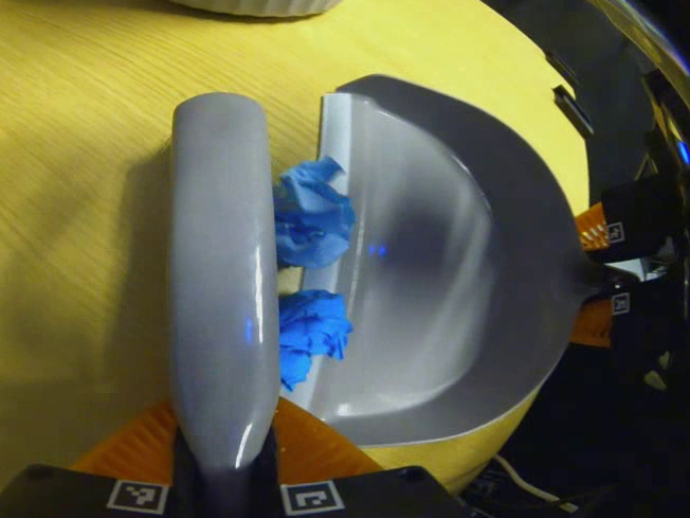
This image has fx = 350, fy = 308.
Q1. Camera distance of point (44,74)?
A1. approximately 108 millimeters

Q2. Which is closest to the camera between point (312,394) and point (91,385)?
A2. point (91,385)

Q3. Depth check: is point (93,174) in front of point (399,23) from the camera's point of view? Return a boolean.
A3. true

Q4. Estimate the camera's range to point (32,149).
A4. approximately 106 millimeters

Q5. Along the viewing direction, how far away is point (39,412)?
A5. approximately 99 millimeters

Q6. Estimate how far point (32,149) lies from point (39,412) in the physical scene.
A6. approximately 158 millimeters

Q7. Give me the direct distance from point (312,394) to point (93,174).
A7. approximately 170 millimeters

